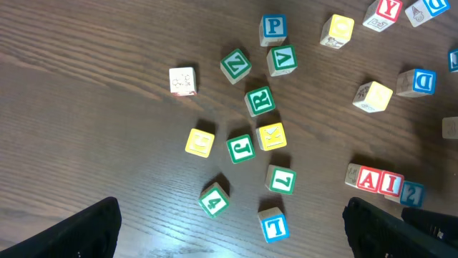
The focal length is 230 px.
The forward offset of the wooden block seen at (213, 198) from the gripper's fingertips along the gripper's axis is 15 centimetres.
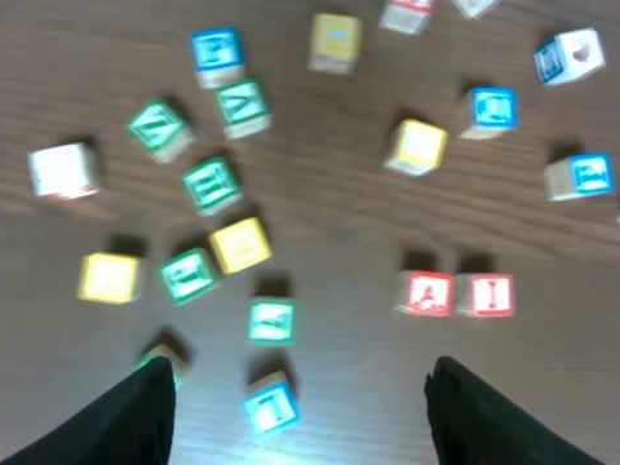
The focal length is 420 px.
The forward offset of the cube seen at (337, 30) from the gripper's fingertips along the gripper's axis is 27 centimetres.
